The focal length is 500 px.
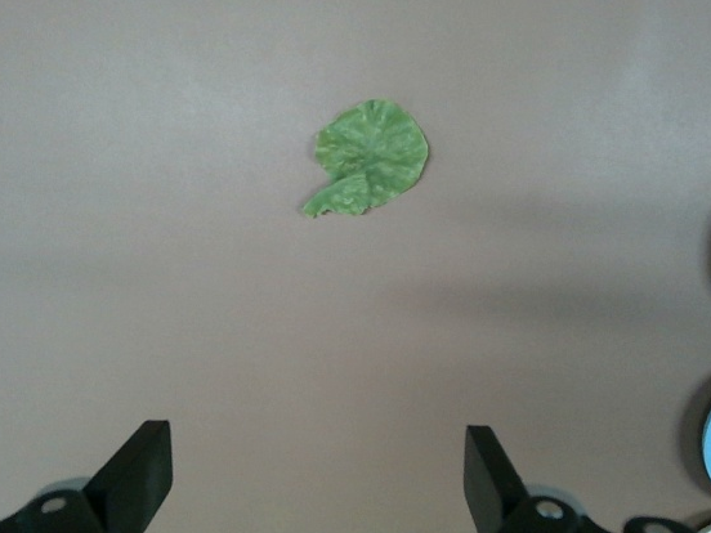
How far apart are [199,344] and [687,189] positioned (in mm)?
562

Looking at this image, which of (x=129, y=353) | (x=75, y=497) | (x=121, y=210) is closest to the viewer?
(x=75, y=497)

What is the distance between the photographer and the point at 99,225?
0.561 meters

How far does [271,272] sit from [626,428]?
44.8 centimetres

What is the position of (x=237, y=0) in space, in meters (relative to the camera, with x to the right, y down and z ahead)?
(-0.121, -0.273, 0.504)

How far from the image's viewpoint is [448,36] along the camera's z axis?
50.2 centimetres

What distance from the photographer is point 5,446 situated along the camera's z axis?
0.626m

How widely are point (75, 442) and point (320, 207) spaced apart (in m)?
0.430

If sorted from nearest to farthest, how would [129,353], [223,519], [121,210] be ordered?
[121,210], [129,353], [223,519]

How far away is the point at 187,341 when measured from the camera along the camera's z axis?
584 millimetres

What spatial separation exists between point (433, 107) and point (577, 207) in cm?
18.7

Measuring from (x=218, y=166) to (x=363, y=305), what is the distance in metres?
0.222

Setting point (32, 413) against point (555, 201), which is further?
point (32, 413)

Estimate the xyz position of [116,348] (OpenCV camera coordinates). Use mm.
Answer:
(-285, 97, 591)

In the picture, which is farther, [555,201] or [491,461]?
[555,201]

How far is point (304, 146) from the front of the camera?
0.531 m

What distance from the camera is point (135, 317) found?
1.907ft

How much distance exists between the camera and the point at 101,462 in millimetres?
624

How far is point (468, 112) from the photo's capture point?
0.516m

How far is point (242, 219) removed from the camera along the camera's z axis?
55.1 centimetres

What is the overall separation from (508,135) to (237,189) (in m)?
0.294

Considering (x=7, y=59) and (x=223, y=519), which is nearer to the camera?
(x=7, y=59)

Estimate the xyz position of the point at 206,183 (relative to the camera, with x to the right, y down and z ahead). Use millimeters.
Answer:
(-163, -91, 545)
